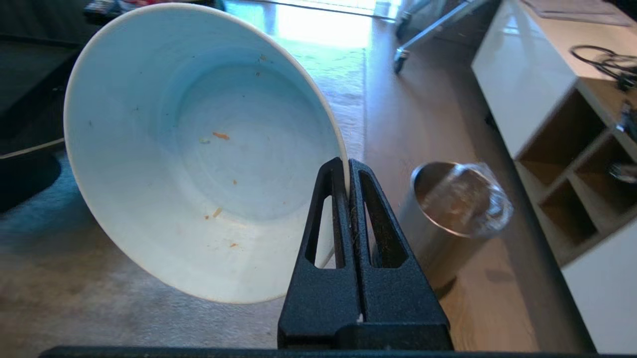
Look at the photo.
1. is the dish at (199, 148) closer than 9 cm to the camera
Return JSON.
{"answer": false}
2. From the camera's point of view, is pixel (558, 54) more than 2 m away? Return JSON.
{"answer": false}
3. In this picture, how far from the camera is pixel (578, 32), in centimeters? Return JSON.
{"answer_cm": 96.1}
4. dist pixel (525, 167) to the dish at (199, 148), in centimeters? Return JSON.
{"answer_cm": 110.0}
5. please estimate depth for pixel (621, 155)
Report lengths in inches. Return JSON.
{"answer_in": 29.5}
